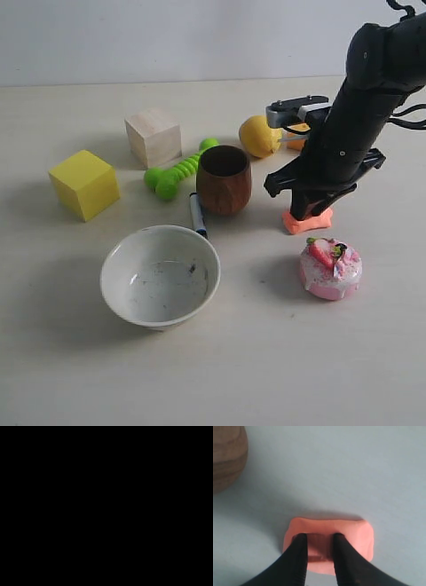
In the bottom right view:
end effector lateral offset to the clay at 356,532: Right: 2.5 centimeters
